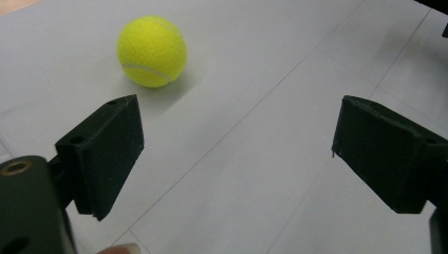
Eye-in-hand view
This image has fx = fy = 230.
**How wide is the ball where the fingers would close on it?
(A) 11.2cm (B) 6.3cm**
(B)

**Depth estimate for the ball, please.
(A) 42.1cm (B) 19.8cm**
(B)

